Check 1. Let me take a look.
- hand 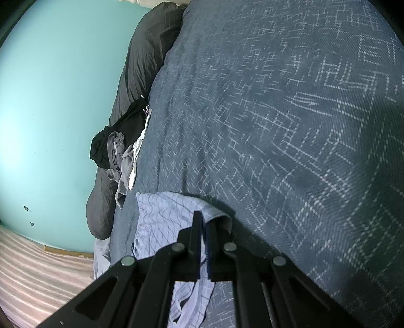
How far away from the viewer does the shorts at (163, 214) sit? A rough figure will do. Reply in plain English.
The shorts at (163, 214) are at a depth of 20 cm.
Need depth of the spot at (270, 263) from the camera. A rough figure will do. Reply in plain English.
From the lens, the spot at (270, 263) is about 6 cm away.
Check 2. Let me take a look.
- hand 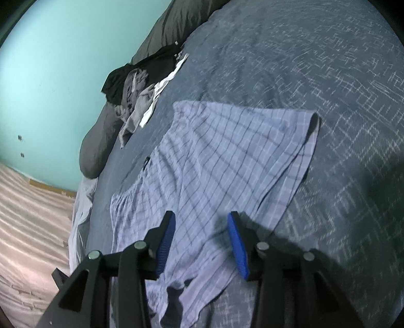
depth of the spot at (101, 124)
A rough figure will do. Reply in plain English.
From the look of it, the spot at (101, 124) is 90 cm from the camera.
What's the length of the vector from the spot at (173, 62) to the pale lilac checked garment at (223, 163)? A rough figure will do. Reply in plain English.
From the spot at (173, 62) to the pale lilac checked garment at (223, 163) it is 57 cm.
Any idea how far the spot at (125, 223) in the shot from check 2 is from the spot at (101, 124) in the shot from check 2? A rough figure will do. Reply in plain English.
The spot at (101, 124) in the shot from check 2 lies at a distance from the spot at (125, 223) in the shot from check 2 of about 90 cm.
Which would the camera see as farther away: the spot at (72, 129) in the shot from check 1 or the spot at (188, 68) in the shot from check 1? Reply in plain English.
Of the spot at (72, 129) in the shot from check 1 and the spot at (188, 68) in the shot from check 1, the more distant from the viewpoint is the spot at (72, 129) in the shot from check 1.
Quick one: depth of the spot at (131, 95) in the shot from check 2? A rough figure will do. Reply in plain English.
The spot at (131, 95) in the shot from check 2 sits 64 cm from the camera.
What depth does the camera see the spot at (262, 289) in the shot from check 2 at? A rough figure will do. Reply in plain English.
The distance between the lens and the spot at (262, 289) in the shot from check 2 is 5 cm.
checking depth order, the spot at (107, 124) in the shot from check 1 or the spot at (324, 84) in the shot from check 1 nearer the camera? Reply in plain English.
When the spot at (107, 124) in the shot from check 1 and the spot at (324, 84) in the shot from check 1 are compared by distance to the camera, the closer is the spot at (324, 84) in the shot from check 1.
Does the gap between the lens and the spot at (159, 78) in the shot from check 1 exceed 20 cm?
Yes
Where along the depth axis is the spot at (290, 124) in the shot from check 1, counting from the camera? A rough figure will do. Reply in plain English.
In camera coordinates, the spot at (290, 124) in the shot from check 1 has a depth of 8 cm.
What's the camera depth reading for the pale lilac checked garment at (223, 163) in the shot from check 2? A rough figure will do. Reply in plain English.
The camera sees the pale lilac checked garment at (223, 163) in the shot from check 2 at a depth of 16 cm.
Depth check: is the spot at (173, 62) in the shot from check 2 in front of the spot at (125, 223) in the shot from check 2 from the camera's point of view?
No
